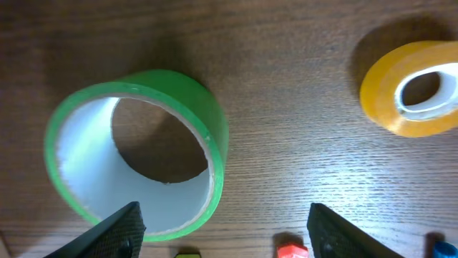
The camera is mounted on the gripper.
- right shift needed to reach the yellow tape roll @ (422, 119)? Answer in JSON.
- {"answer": true}
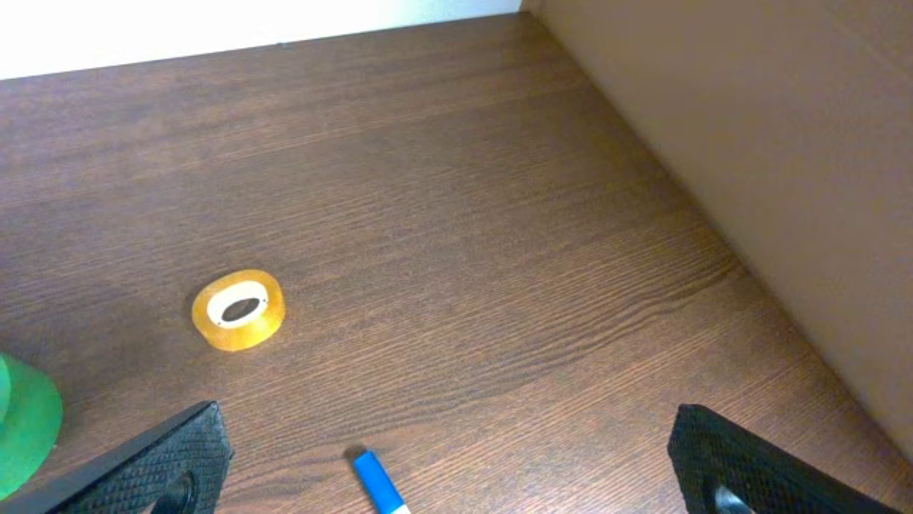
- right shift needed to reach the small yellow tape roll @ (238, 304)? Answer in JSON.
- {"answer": false}
